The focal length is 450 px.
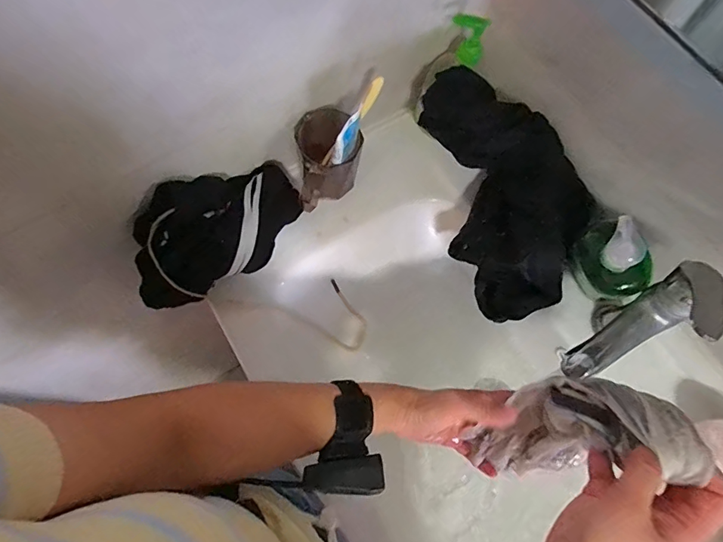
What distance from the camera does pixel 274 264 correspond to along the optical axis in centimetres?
56.9

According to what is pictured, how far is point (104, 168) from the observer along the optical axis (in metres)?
0.44

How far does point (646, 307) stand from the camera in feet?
1.45

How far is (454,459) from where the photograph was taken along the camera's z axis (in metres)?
0.60

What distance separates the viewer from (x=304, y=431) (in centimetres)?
37.4

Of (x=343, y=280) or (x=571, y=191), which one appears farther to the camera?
(x=343, y=280)

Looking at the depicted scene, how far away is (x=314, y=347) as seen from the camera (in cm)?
61.2

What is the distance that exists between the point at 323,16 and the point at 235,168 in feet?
0.67

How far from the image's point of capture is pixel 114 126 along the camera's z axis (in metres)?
0.41

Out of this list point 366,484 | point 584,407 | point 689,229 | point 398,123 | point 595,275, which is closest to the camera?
point 584,407

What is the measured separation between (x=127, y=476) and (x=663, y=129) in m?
0.55

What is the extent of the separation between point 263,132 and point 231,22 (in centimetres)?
14.8

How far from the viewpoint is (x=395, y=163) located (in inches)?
24.57

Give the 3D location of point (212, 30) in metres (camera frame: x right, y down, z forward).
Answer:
(-0.125, -0.201, 0.377)

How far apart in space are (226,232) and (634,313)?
17.82 inches

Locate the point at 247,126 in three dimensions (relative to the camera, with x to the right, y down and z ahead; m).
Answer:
(-0.127, -0.160, 0.500)

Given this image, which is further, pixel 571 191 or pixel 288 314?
pixel 288 314

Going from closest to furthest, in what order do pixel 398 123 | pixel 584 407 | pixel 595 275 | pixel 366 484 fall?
pixel 584 407
pixel 366 484
pixel 595 275
pixel 398 123

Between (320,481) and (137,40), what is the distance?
0.39 meters

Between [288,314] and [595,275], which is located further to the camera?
[288,314]

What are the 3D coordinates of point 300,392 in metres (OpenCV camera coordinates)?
(-0.052, 0.105, 0.387)

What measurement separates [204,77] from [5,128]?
0.16 metres

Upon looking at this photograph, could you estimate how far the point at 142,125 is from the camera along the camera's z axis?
425 mm
